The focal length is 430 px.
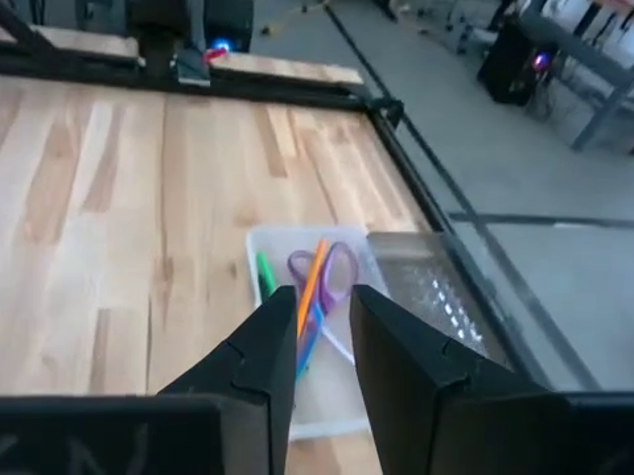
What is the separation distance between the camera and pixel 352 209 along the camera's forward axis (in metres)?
0.576

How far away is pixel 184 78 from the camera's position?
655mm

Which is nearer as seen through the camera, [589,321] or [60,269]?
[60,269]

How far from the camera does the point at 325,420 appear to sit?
13.98 inches

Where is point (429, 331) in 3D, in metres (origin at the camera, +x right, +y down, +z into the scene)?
(0.021, 0.018, 0.082)

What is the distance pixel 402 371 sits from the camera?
0.249 ft

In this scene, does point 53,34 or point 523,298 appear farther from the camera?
point 523,298

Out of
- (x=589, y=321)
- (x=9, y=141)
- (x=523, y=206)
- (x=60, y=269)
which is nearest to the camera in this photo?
(x=60, y=269)

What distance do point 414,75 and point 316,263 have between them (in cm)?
315.9

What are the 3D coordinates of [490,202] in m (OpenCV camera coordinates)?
(0.895, -0.181, 2.283)

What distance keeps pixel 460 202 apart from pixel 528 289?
1.807 ft

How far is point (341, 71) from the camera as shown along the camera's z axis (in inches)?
33.68

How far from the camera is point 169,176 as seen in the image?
0.526 meters

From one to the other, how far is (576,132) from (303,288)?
3.428 meters

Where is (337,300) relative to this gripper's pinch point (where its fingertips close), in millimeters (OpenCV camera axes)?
(16, 45, 327)

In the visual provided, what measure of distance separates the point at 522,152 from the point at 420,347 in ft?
10.005

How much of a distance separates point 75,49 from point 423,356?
75.6cm

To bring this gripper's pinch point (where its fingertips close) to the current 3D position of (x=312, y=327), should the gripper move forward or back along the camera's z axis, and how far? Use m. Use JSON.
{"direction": "forward", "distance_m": 0.290}

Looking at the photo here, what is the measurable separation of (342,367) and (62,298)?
0.260 meters

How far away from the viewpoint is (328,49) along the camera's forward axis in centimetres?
319.1

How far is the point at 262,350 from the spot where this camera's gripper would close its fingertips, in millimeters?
40

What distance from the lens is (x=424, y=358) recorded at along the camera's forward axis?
71mm

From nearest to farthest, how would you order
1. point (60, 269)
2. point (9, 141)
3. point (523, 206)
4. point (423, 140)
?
point (60, 269) → point (9, 141) → point (523, 206) → point (423, 140)

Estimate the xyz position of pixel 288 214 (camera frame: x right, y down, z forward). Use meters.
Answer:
(-0.036, -0.029, 0.534)

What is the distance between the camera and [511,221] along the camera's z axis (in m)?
2.232

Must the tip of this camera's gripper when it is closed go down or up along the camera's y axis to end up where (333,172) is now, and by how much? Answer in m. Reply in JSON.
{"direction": "up", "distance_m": 0.113}
